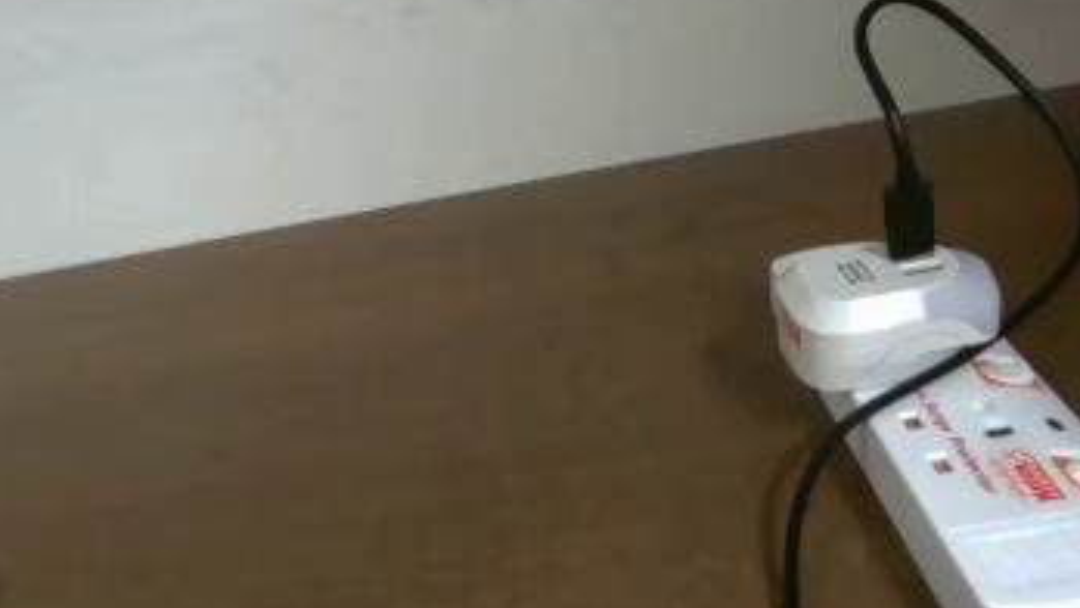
What's the grasp width for the white adapter at pixel <876, 314>? Reply in plain English.
Maybe 49 mm.
What is the distance between the camera and the white adapter at pixel <876, 314>? Reply in plain English.
Depth: 338 mm.
Tell me the actual length of the white adapter at pixel <876, 314>. Reply in plain English.
Probably 71 mm.
